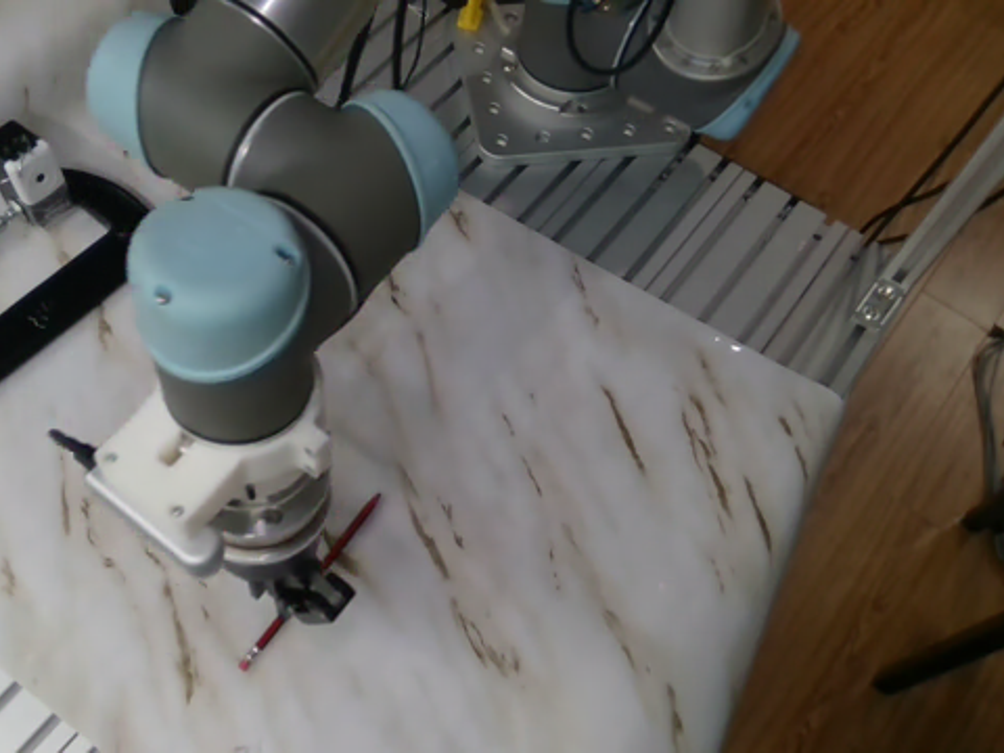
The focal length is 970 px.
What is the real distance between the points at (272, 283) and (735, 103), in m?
0.65
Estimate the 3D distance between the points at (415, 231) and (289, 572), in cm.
24.1
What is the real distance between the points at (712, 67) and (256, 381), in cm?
61.2
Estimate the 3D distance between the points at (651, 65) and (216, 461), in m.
0.63
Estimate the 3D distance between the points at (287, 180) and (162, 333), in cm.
10.0
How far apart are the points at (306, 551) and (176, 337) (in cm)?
23.9
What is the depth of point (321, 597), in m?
0.63
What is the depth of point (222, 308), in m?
0.38
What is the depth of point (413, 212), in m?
0.46
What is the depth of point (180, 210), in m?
0.41
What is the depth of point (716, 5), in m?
0.76
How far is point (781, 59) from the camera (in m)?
0.86
